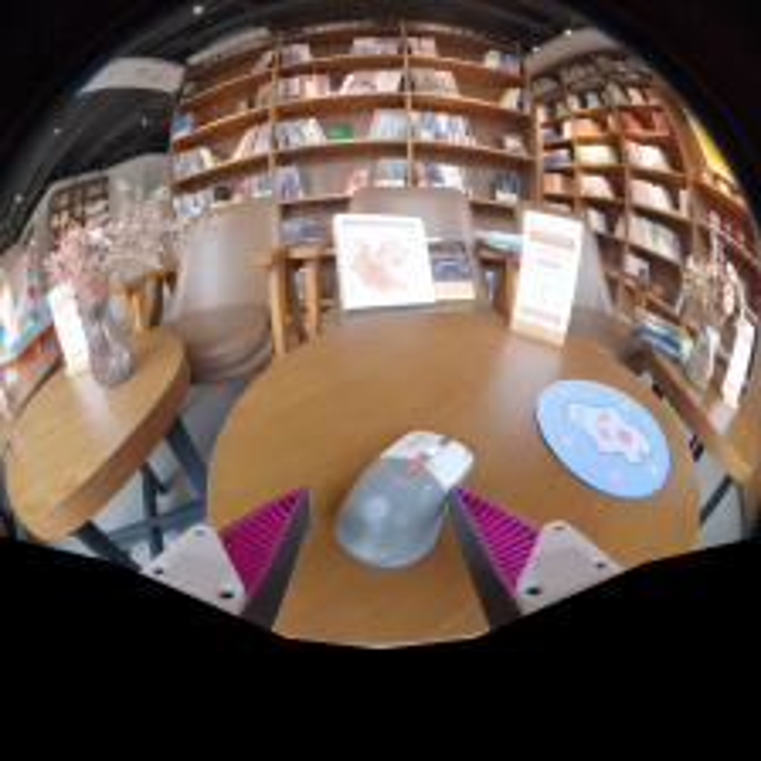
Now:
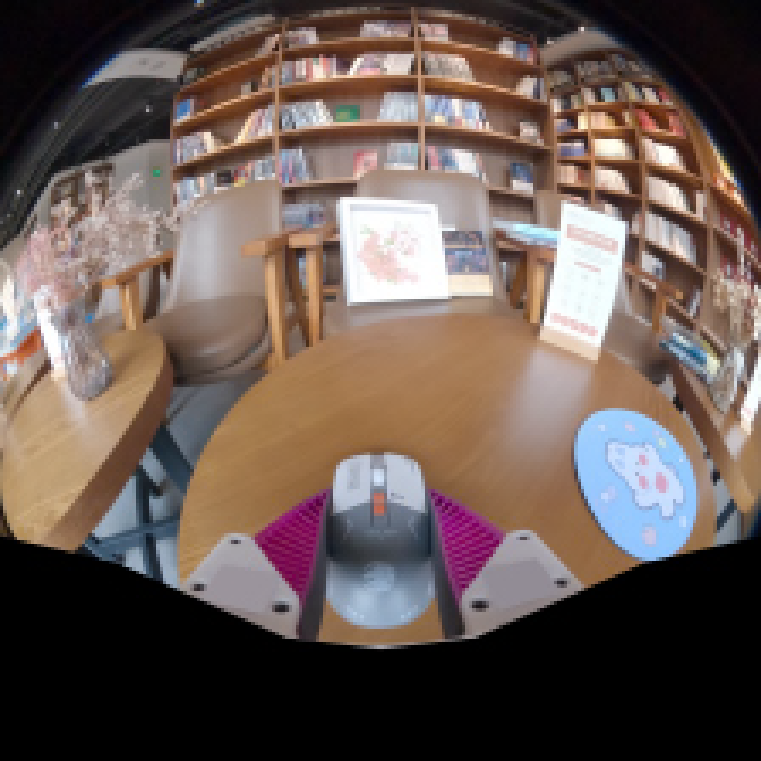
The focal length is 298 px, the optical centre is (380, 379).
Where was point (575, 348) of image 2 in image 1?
[543, 335]
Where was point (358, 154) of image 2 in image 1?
[349, 171]
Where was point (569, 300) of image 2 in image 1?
[534, 294]
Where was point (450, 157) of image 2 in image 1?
[436, 172]
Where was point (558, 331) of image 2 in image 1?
[527, 321]
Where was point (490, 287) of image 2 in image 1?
[473, 292]
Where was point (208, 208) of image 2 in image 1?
[212, 221]
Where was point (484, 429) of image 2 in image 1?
[457, 393]
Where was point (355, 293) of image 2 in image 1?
[349, 300]
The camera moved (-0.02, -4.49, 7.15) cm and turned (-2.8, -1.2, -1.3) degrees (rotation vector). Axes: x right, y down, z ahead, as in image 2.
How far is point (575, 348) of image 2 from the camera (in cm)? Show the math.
Same point in image 1: (543, 335)
Lens distortion: too large to triangulate
Estimated depth ~ 37.9 cm
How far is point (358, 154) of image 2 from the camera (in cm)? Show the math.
Same point in image 1: (349, 171)
Lens distortion: too large to triangulate
Estimated depth ~ 151.7 cm
